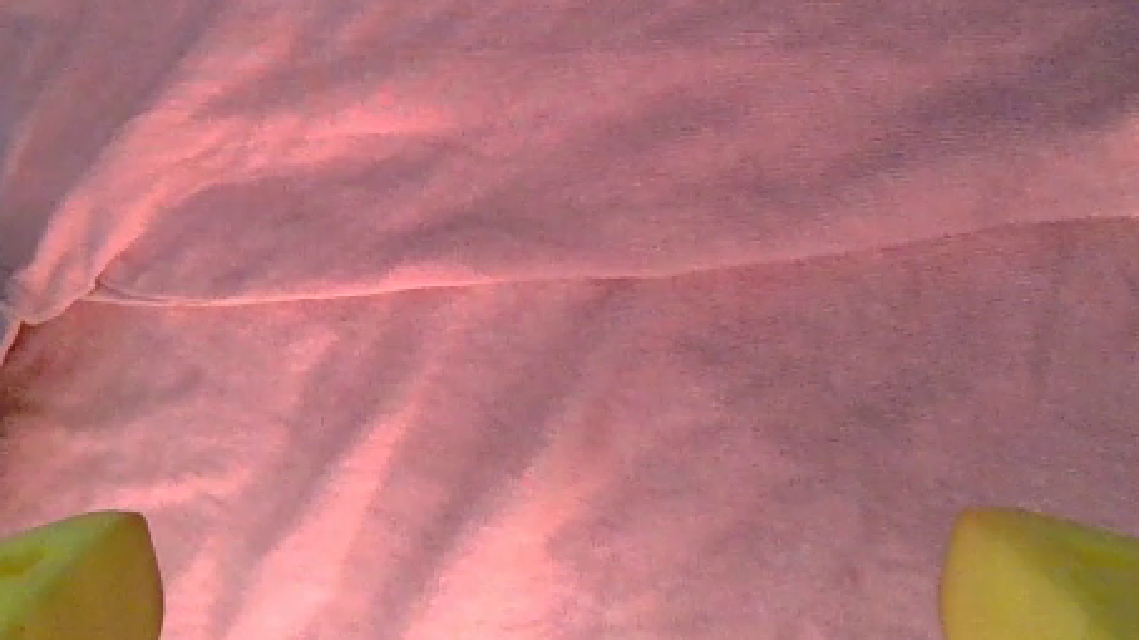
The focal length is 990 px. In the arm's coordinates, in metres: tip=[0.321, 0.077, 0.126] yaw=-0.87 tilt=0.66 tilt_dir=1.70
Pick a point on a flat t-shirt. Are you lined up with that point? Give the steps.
Flat t-shirt: at (681, 86)
Spot straight below the gripper: (875, 314)
Offset right in the image ~ -0.040 m
Offset up in the image ~ 0.043 m
Image right, in the arm's axes = (cos(yaw), sin(yaw)) = (cos(-0.87), sin(-0.87)) = (0.645, -0.764)
Image up, in the arm's axes = (-sin(yaw), cos(yaw)) = (0.764, 0.645)
Move = offset right * image right + offset up * image up = -0.040 * (0.645, -0.764) + 0.043 * (0.764, 0.645) = (0.007, 0.058) m
Goal = tip + move = (0.321, 0.077) + (0.007, 0.058) = (0.328, 0.135) m
Distance to move = sqrt(0.007**2 + 0.058**2) = 0.058 m
Lined up (within 0.02 m)? 0.058 >= 0.02, so no
